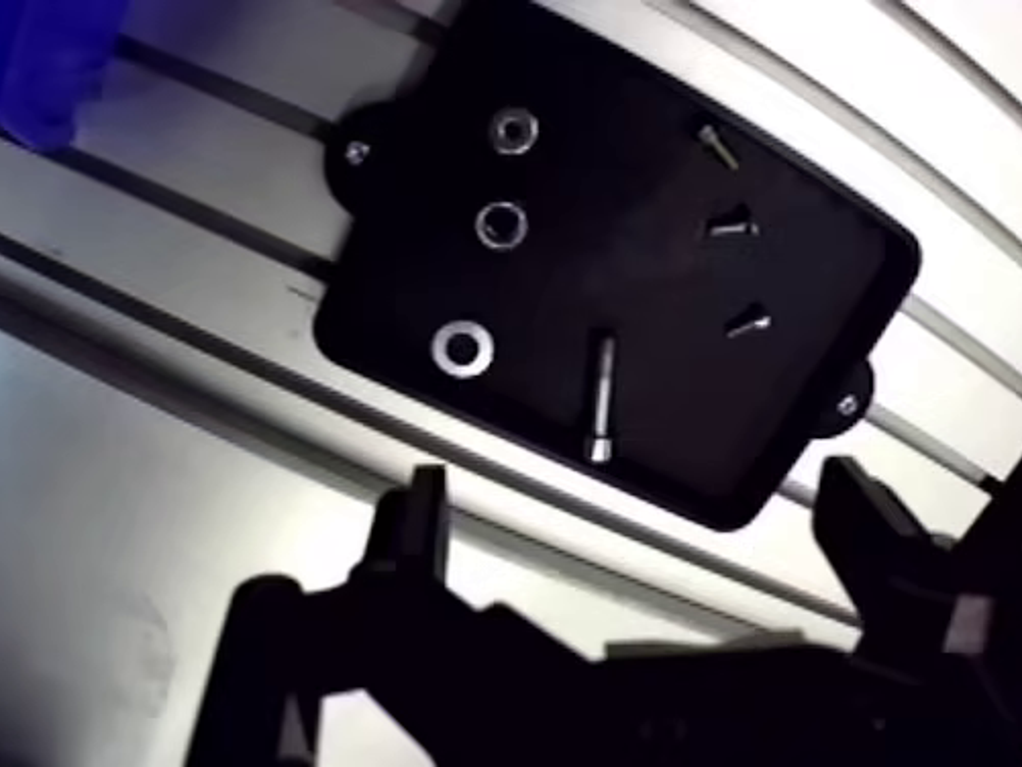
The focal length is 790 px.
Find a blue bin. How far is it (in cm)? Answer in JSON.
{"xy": [43, 64], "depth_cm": 20.8}
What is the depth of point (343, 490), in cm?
32.3
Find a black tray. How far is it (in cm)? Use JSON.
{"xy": [619, 184], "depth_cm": 27.7}
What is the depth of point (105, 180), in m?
0.28
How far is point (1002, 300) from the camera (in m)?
0.30
